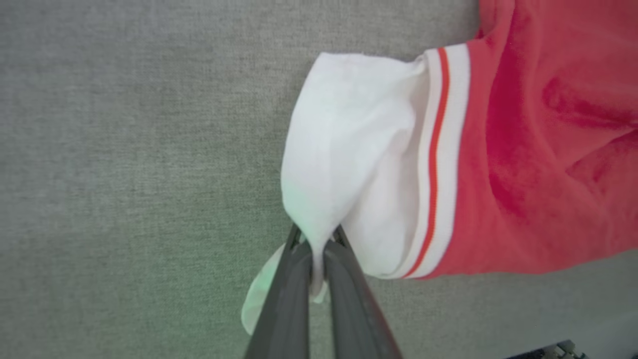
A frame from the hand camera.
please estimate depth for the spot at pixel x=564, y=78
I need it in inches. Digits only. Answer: 5.4
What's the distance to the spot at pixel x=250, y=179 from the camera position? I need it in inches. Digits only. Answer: 4.8
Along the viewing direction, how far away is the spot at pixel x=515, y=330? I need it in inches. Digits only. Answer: 6.1
